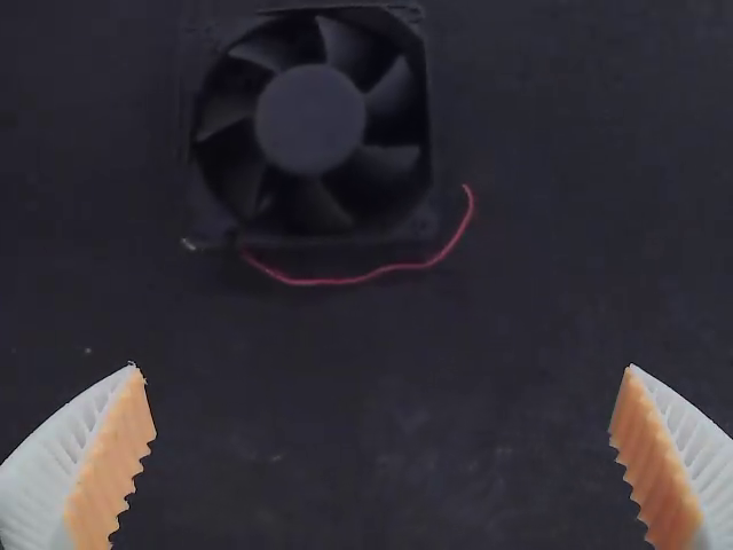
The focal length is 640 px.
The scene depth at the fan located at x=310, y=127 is 23 cm.
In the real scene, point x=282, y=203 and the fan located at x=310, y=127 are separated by 3 cm, point to point.
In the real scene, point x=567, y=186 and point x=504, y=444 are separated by 12 cm, point to point.
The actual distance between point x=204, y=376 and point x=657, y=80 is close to 25 cm.
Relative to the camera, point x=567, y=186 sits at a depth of 26 cm.
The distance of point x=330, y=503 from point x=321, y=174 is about 14 cm.
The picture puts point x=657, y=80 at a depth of 26 cm.
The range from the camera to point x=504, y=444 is 27 cm.
